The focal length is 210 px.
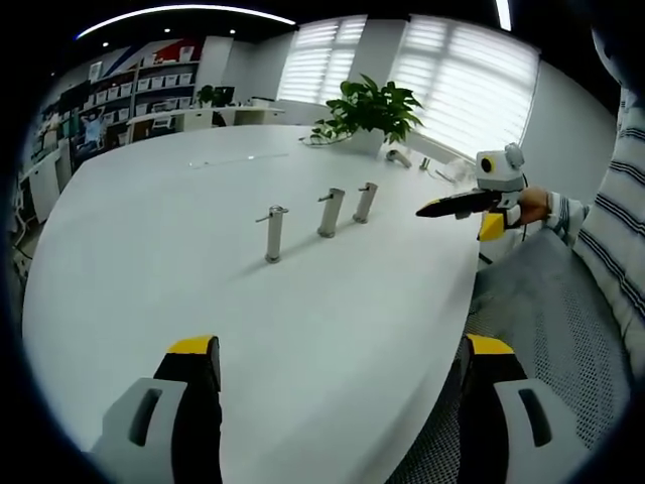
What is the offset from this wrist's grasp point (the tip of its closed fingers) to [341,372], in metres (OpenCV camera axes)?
(0.001, 0.041, 0.033)

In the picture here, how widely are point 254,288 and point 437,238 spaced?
13.15 inches

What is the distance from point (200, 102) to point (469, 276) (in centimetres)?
363.7

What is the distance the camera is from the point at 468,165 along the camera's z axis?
3.943 ft

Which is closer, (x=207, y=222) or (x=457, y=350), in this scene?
(x=457, y=350)

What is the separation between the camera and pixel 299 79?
9.572 feet

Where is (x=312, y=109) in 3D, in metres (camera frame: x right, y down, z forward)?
(-0.374, -2.218, 2.933)

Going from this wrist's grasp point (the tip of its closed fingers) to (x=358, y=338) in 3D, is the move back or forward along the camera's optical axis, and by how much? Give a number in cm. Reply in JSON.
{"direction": "forward", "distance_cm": 6.2}

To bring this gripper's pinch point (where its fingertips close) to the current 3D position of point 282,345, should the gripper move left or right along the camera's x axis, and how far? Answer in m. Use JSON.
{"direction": "left", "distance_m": 0.047}

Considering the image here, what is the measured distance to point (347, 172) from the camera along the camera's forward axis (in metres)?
0.554

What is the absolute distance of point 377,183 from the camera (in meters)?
0.546

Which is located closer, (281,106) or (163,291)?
(163,291)

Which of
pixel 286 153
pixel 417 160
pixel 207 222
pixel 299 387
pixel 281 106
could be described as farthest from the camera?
pixel 281 106

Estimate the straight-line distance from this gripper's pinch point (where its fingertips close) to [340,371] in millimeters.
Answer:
52

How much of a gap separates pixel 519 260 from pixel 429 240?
0.561 ft

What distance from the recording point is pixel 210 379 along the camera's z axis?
0.065 m

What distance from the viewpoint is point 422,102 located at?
6.258 ft

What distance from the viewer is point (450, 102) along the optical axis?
5.595ft

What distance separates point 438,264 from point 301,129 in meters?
1.128

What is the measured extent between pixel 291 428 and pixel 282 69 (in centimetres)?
477.1

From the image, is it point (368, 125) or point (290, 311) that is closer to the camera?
point (290, 311)

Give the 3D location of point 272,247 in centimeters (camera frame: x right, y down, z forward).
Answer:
(-6.7, 0.1, 21.8)

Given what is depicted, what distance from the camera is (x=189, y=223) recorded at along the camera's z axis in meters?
0.240

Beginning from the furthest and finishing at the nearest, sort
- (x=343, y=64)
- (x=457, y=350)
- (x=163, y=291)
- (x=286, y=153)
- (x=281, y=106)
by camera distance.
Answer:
(x=281, y=106) > (x=343, y=64) > (x=286, y=153) > (x=457, y=350) > (x=163, y=291)

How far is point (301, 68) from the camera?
2.794 metres

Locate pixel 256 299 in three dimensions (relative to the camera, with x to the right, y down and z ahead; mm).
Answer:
(-74, 49, 184)

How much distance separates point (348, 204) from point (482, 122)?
2.292m
